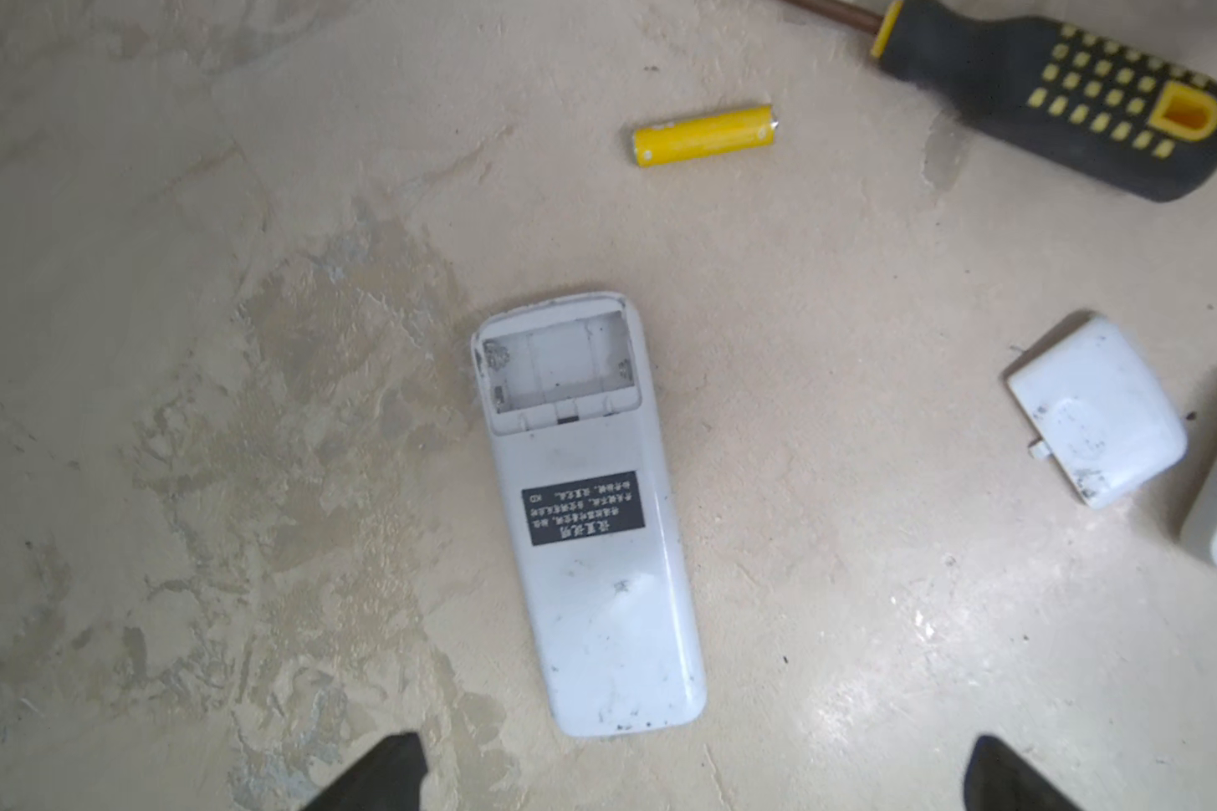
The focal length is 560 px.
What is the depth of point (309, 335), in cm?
19.6
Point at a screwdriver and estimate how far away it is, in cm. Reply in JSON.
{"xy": [1047, 85], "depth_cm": 14.6}
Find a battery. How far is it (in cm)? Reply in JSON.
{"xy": [734, 131], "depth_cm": 16.7}
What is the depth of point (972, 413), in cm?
18.0
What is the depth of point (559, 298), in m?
0.176
